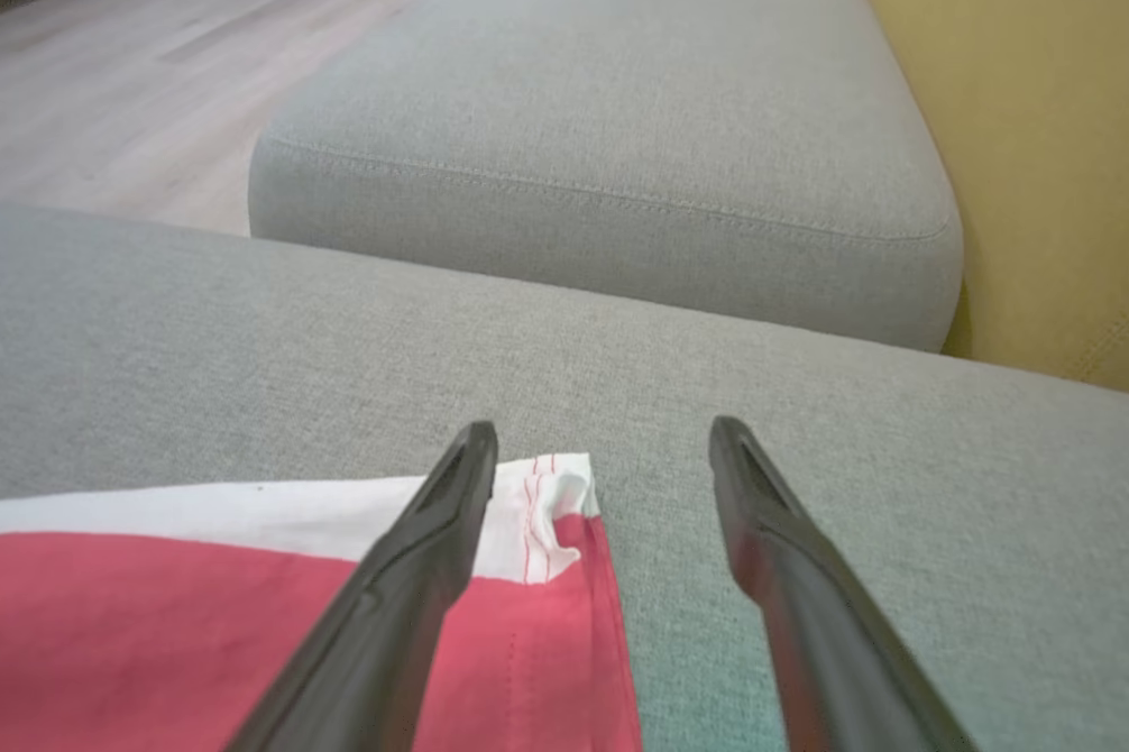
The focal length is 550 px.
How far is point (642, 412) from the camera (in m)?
0.20
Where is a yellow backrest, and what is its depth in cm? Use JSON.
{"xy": [1104, 60], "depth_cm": 33.0}
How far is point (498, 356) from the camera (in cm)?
21.1
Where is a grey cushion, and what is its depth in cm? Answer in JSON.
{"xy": [625, 125], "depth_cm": 39.9}
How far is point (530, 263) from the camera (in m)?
0.41
